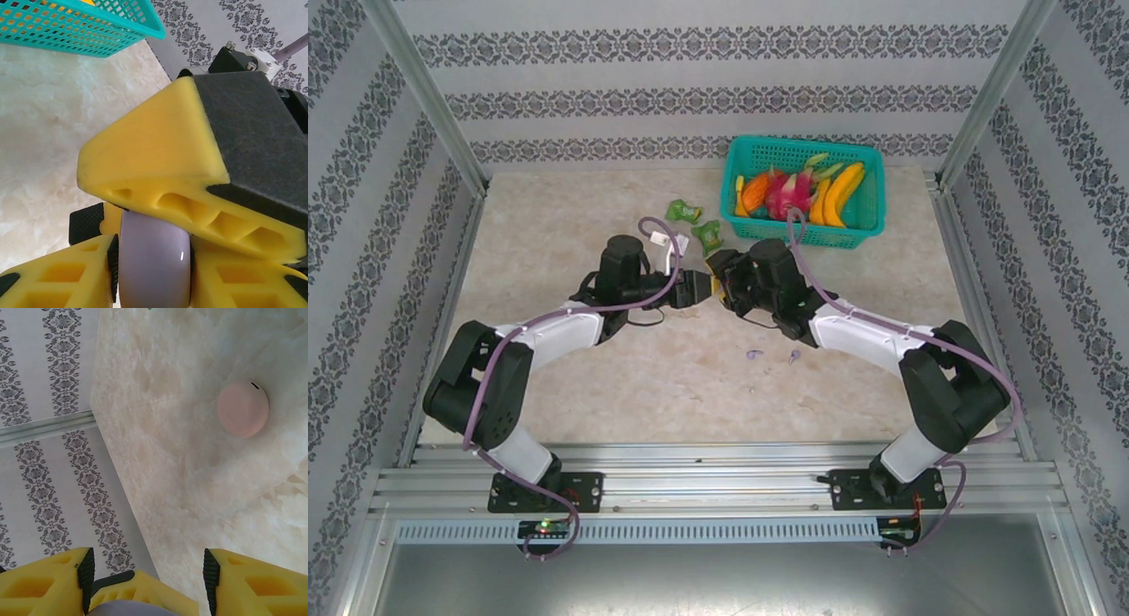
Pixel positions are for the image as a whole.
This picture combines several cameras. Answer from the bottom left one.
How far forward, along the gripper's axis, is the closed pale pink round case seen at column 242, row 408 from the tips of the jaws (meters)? about 0.140 meters
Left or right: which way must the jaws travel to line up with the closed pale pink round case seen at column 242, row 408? right
